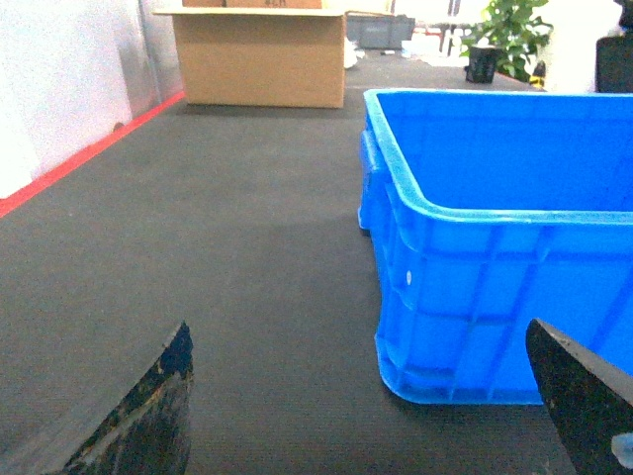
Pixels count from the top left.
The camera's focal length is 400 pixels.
Point <29, 75> or the dark matte tabletop at <219, 278>, farther from camera?
Answer:
Point <29, 75>.
Is point <288, 172> nearer the camera than point <148, 66> is?
Answer:
Yes.
If you measured from the camera, how much farther would point <359, 250> be than point <287, 293> (cm)?
Answer:
7 cm.
What's the 3D distance point <287, 293> to the dark matte tabletop at <219, 278> (cm)?
Answer:
8 cm.
Which is closer to where the photo was taken from, point <168, 421> or point <274, 122>?
Answer:
Point <168, 421>.
What is the true 3D distance from point <359, 250> to point <148, 66> (cm)?
Answer:
98 cm.
From point <274, 122>, how far is point <29, 75> (cm)?
Answer:
51 cm.
